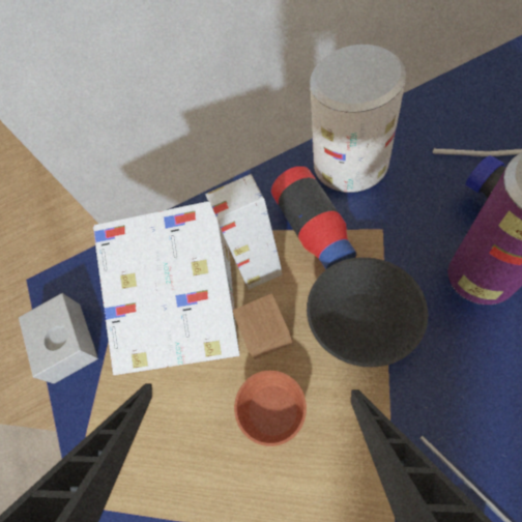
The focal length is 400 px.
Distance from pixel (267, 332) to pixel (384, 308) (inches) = 4
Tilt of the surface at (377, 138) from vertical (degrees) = 0
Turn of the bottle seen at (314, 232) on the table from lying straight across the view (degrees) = 65
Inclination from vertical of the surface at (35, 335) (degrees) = 90
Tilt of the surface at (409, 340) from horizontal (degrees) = 58
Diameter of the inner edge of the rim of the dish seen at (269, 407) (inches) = 2
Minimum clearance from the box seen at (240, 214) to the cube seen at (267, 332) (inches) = 1
